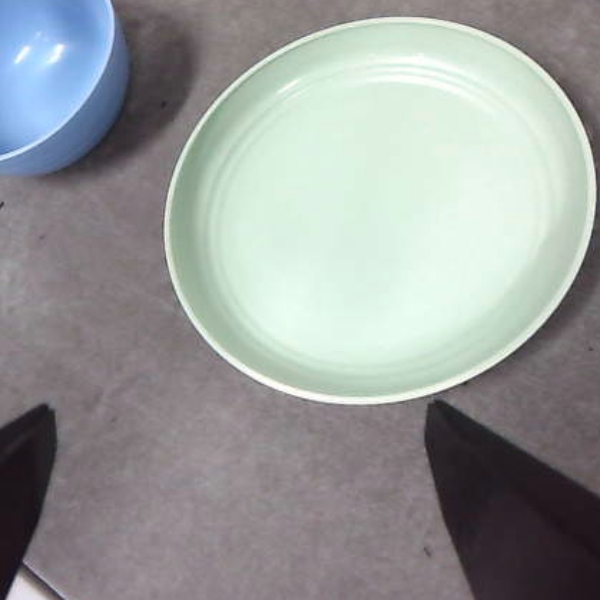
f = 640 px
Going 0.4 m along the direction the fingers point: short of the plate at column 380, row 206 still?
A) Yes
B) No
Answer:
B
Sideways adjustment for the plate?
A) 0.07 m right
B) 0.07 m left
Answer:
A
